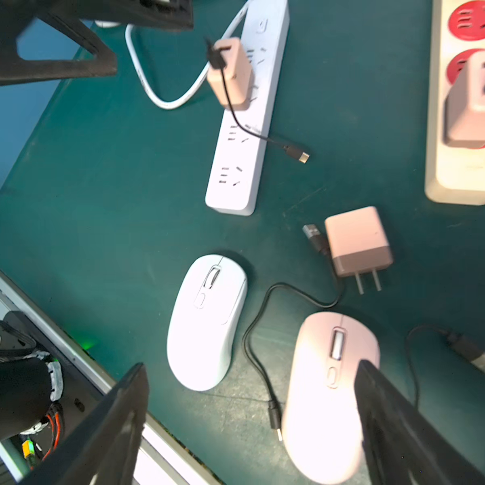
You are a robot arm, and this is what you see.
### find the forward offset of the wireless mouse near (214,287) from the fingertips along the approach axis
5.1 inches

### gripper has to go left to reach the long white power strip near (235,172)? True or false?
true

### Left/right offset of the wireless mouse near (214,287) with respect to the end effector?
left 1.1 inches

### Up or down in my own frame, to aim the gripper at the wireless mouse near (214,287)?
down

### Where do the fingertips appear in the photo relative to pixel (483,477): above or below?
above

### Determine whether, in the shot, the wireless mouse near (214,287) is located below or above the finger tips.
above

